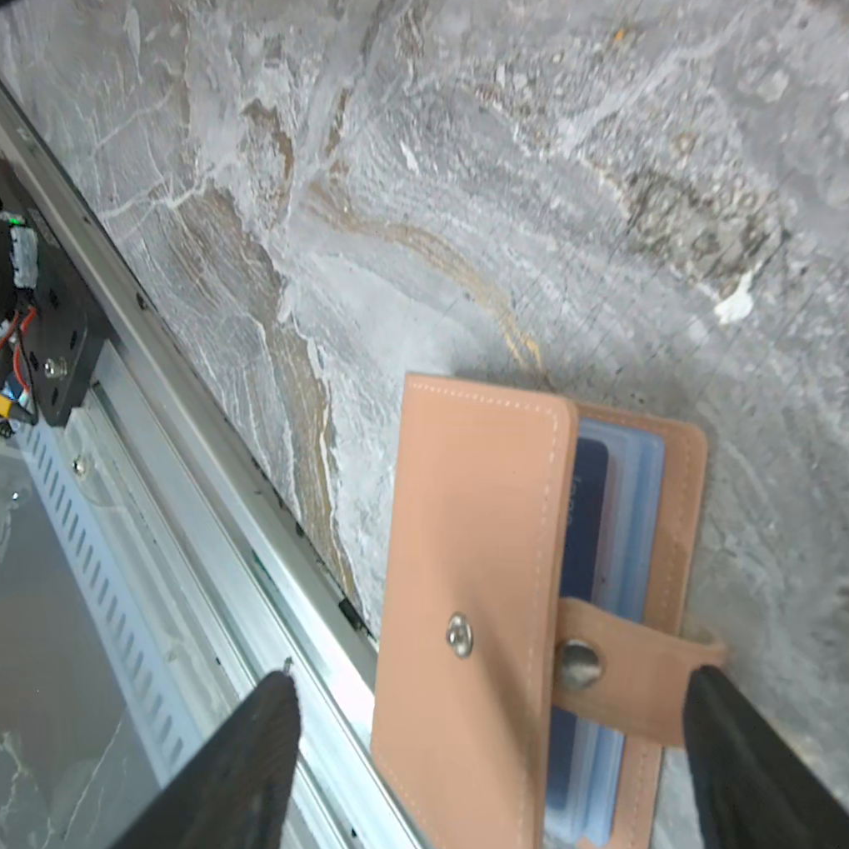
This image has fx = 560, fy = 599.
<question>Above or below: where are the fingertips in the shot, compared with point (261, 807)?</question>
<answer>above</answer>
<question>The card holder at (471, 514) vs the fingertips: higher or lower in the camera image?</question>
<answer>higher</answer>
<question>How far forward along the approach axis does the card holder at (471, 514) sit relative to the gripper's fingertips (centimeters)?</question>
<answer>3</answer>
